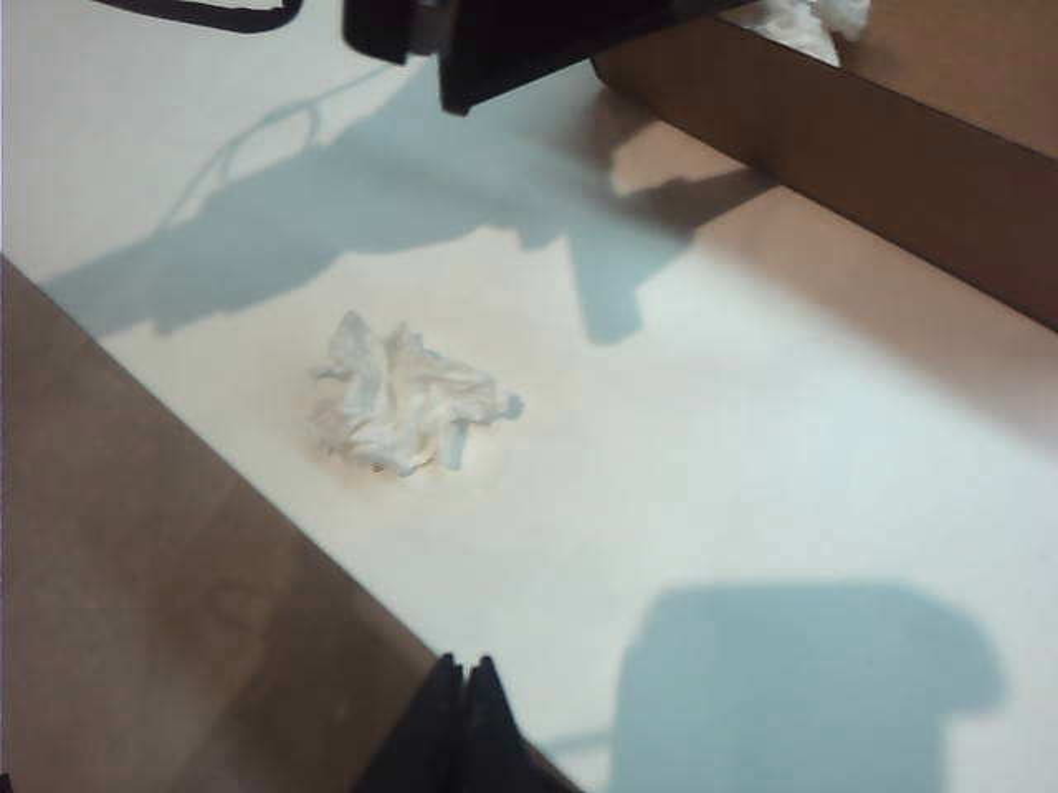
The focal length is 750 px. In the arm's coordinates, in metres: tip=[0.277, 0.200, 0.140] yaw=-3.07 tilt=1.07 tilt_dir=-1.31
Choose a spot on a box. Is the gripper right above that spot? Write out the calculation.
Box: at (928, 139)
Spot straight below the gripper: (655, 746)
Gap right in the picture ≈ 0.084 m
Gap up in the picture ≈ 0.128 m
Picture right, in the arm's axes = (cos(yaw), sin(yaw)) = (cos(-3.07), sin(-3.07)) = (-0.997, -0.072)
Picture up, in the arm's axes = (-sin(yaw), cos(yaw)) = (0.072, -0.997)
Move = gap right · picture right + gap up · picture up = 0.084 · (-0.997, -0.072) + 0.128 · (0.072, -0.997) = (-0.075, -0.134) m
New position = tip + move = (0.277, 0.200) + (-0.075, -0.134) = (0.202, 0.066) m
Distance to move = √((-0.075)² + (-0.134)²) = 0.154 m
Lined up (within 0.02 m)? 0.154 ≥ 0.02, so no
